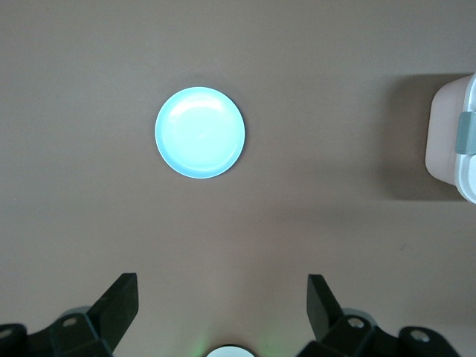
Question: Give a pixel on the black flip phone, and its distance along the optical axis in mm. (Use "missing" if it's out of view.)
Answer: missing

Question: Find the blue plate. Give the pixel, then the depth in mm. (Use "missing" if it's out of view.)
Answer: (199, 132), 605 millimetres

